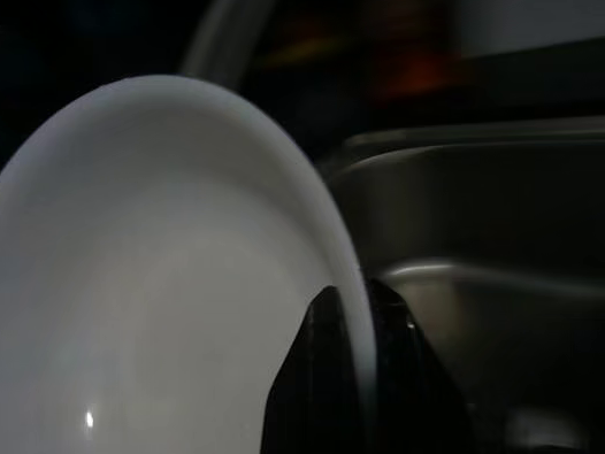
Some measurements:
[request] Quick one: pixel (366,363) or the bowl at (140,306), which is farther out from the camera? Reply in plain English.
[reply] From the camera's viewpoint, the farther of the bowl at (140,306) and pixel (366,363) is the bowl at (140,306).
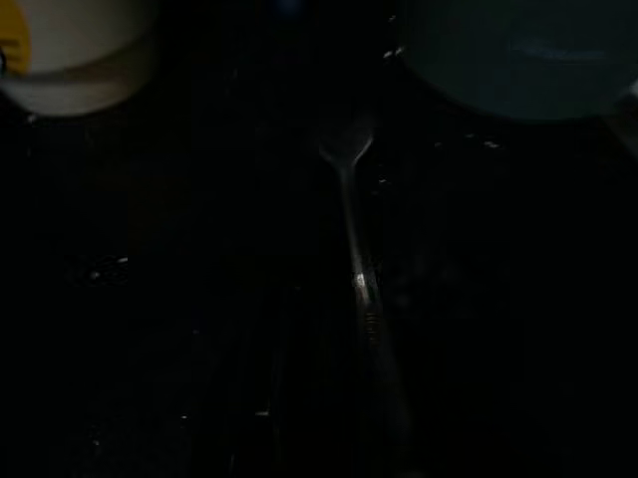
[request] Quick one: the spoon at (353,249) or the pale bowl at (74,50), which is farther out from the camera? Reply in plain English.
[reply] From the camera's viewpoint, the farther of the pale bowl at (74,50) and the spoon at (353,249) is the pale bowl.
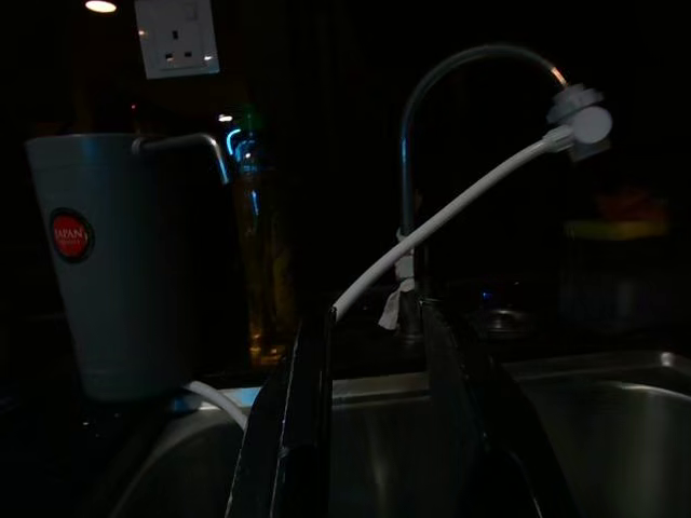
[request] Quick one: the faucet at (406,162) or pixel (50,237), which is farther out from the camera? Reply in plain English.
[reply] From the camera's viewpoint, the farther of pixel (50,237) and the faucet at (406,162) is the faucet at (406,162).
